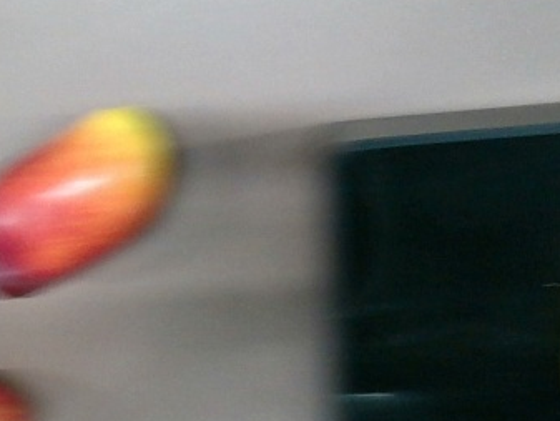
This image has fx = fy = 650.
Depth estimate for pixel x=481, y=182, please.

Somewhere near 35.6cm.

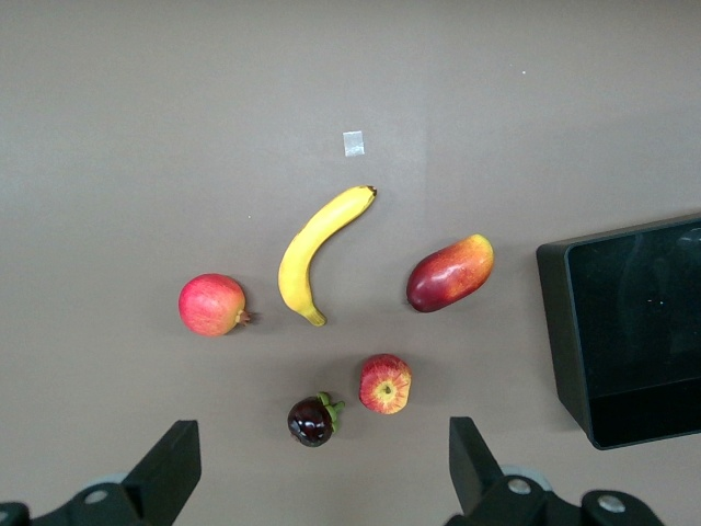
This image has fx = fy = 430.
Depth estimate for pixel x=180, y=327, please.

Somewhere near 56.6cm.

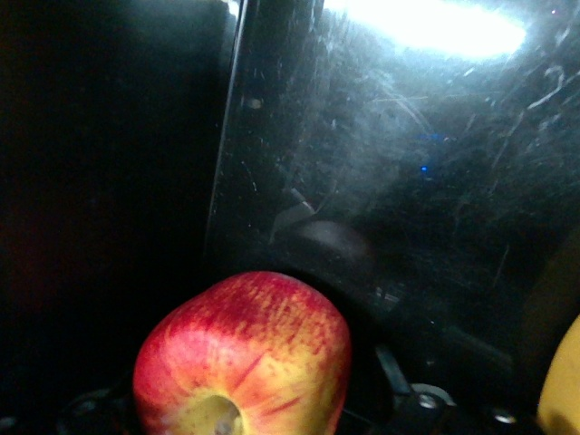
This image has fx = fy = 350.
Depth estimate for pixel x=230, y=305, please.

Somewhere near 11.6cm.

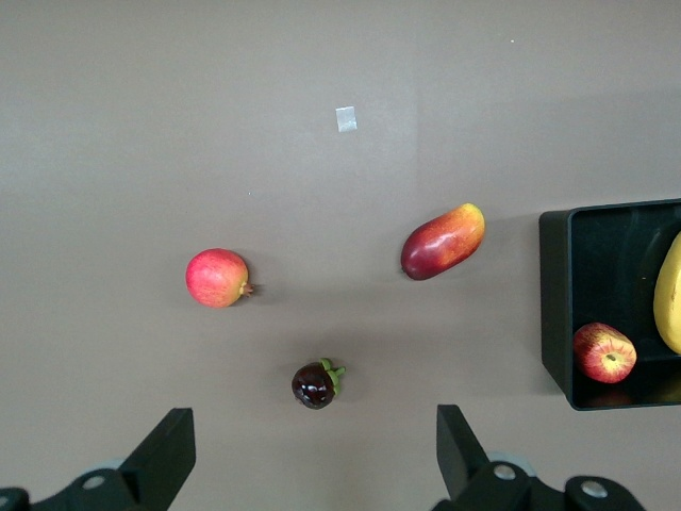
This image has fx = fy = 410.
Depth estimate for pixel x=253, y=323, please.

Somewhere near 58.5cm.

